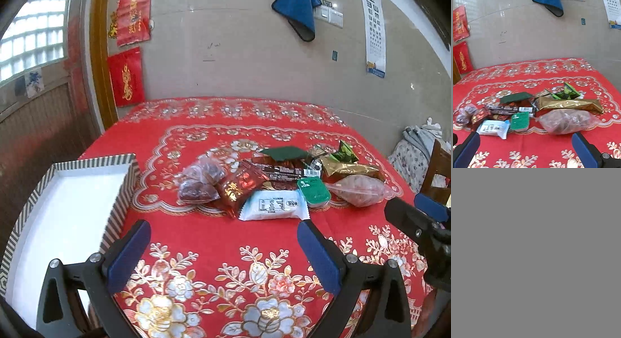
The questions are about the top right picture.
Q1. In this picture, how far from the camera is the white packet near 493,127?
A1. approx. 0.218 m

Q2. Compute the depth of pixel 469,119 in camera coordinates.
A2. approx. 0.245 m

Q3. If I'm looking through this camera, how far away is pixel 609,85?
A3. approx. 0.371 m

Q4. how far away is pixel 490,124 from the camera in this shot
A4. approx. 0.226 m

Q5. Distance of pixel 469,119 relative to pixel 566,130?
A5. approx. 0.248 m

